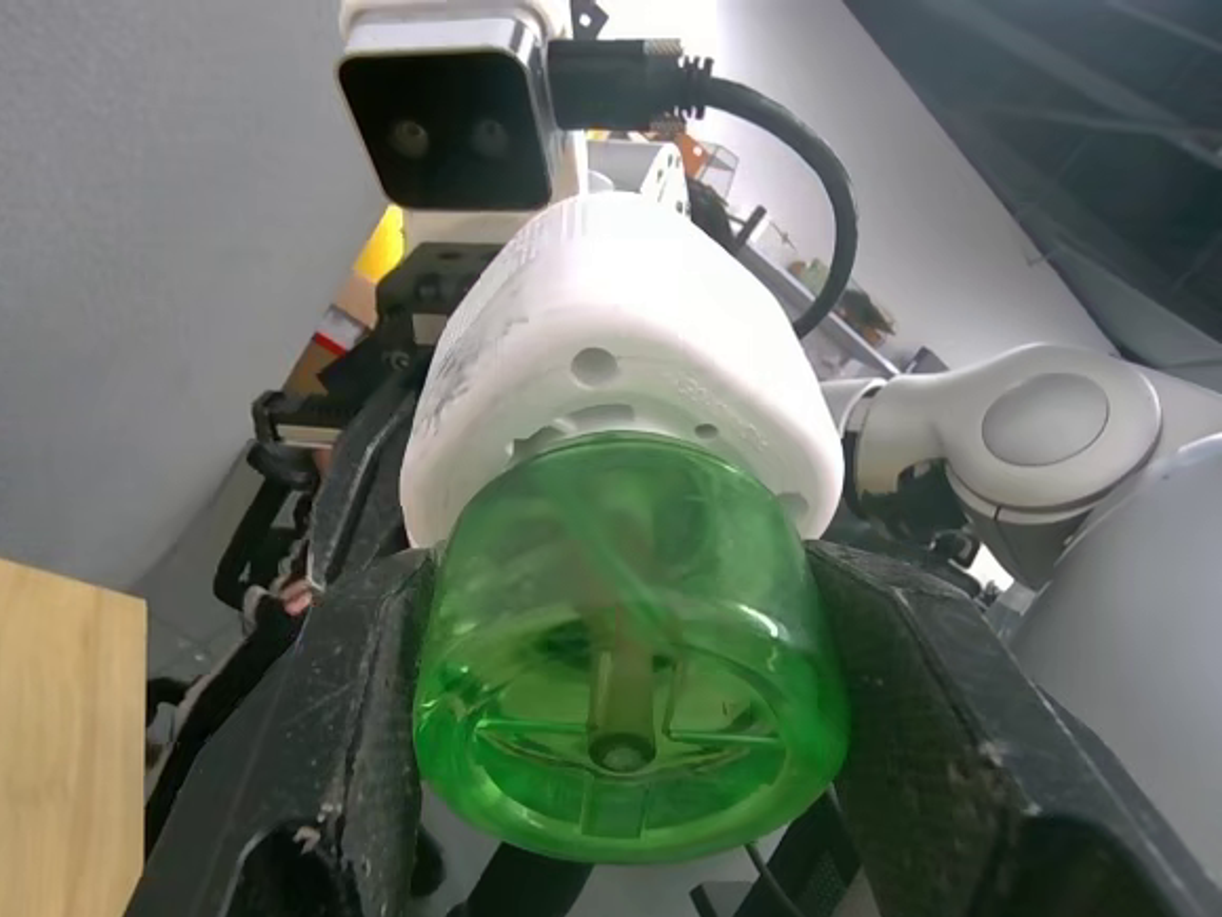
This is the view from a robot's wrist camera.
Can you estimate how wide the translucent green liquid bottle at pixel (628, 690) actually is?
About 0.040 meters
Tell me the distance from the viewpoint to the translucent green liquid bottle at pixel (628, 690).
About 0.089 meters
